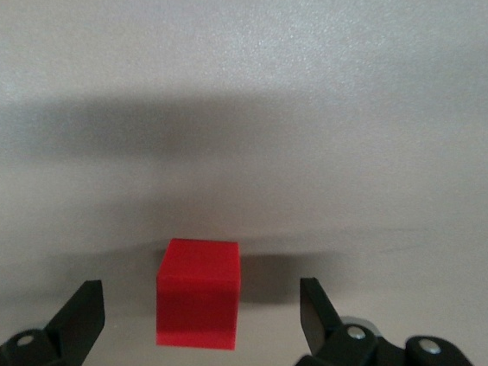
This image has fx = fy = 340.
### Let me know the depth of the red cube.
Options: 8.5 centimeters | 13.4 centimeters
13.4 centimeters

